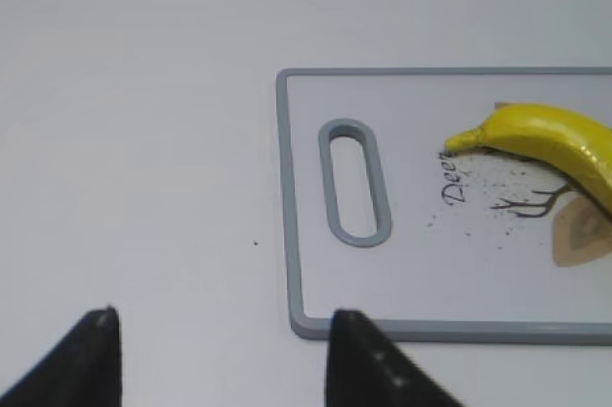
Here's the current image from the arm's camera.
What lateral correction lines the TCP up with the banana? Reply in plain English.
Looks like 218 millimetres right.
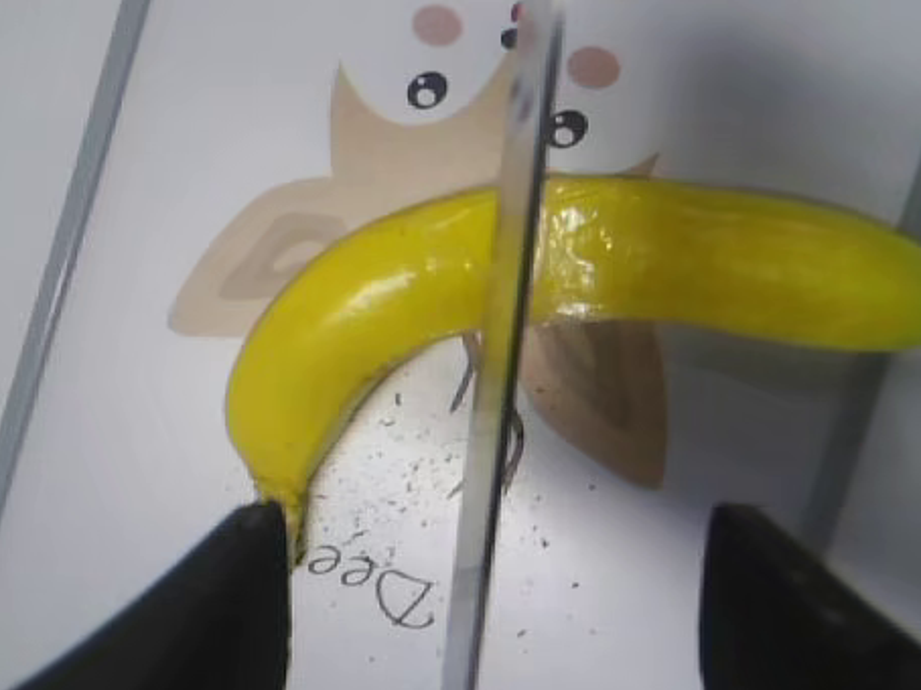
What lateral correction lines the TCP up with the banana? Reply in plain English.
Looks like 57 millimetres right.
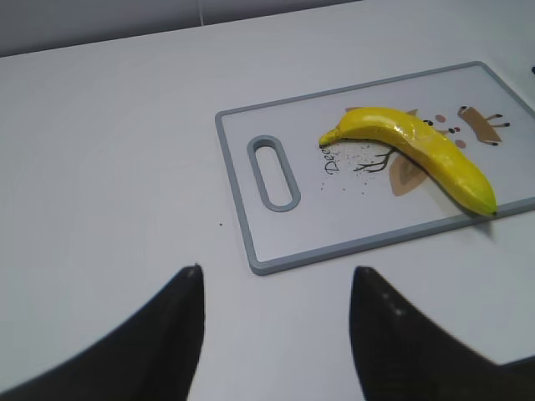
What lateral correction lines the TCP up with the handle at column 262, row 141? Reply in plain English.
Looks like 12 millimetres left.
